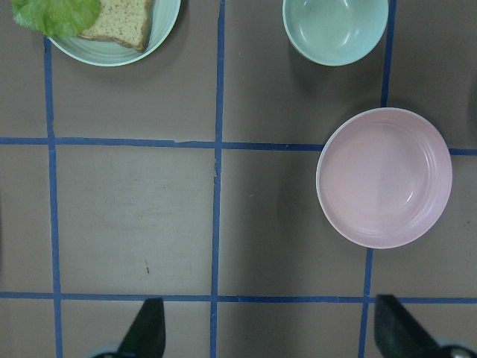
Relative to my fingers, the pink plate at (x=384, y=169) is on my right.
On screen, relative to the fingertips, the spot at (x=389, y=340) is lower.
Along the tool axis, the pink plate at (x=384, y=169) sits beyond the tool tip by 362 millimetres.
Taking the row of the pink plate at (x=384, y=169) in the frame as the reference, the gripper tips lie below it.
